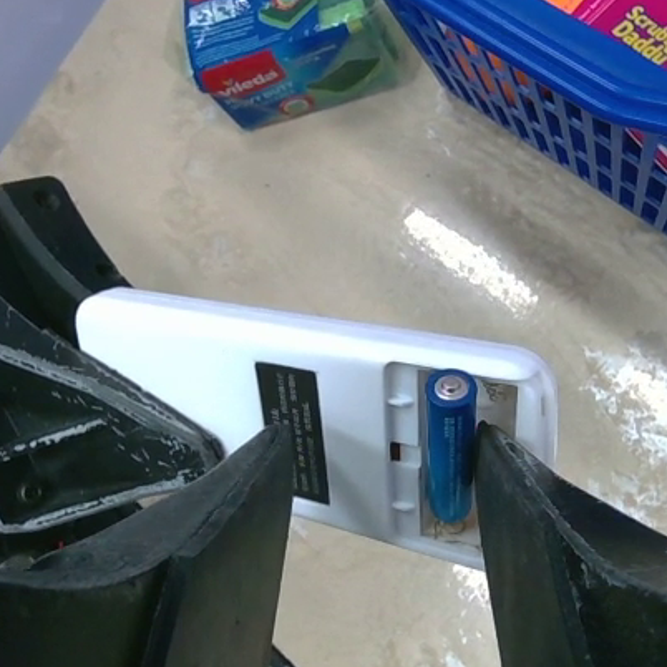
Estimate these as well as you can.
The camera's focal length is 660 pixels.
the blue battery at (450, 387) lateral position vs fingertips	right by 1.4 cm
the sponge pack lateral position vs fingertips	left by 5.9 cm
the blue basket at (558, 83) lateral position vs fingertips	right by 5.4 cm
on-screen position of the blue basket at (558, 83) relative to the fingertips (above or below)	above
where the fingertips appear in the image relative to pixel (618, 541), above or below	above
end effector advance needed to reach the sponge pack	31.5 cm
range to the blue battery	12.9 cm
